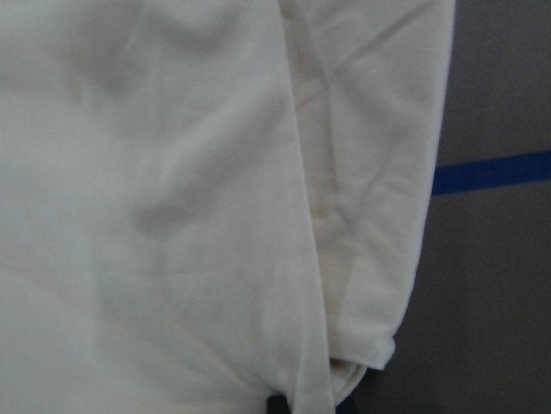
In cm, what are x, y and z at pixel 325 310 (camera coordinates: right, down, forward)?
(1.8, 3.8, 14.5)

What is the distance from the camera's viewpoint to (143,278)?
0.535 feet

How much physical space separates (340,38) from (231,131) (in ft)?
0.179

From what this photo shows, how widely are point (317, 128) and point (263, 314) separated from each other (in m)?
0.074

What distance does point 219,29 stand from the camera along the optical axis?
0.159m

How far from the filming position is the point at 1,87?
0.597ft

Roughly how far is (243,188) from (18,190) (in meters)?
0.104

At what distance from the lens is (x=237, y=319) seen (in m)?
0.153

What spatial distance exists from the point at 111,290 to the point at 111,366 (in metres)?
0.032

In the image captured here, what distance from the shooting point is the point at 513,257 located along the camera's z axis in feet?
0.460

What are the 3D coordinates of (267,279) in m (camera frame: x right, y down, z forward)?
(-0.004, 0.028, 0.152)

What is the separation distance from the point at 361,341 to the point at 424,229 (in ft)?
0.151

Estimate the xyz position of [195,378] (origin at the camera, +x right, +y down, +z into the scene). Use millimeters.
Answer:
(-32, 68, 157)

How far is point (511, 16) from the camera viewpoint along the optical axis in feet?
0.460

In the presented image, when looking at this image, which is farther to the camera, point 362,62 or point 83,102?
point 83,102

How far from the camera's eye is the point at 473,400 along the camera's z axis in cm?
14.3

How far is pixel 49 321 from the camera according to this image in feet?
0.572

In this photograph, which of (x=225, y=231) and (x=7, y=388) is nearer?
(x=225, y=231)

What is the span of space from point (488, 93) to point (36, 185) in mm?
187

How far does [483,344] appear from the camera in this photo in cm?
14.2

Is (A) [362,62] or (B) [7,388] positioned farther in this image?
(B) [7,388]
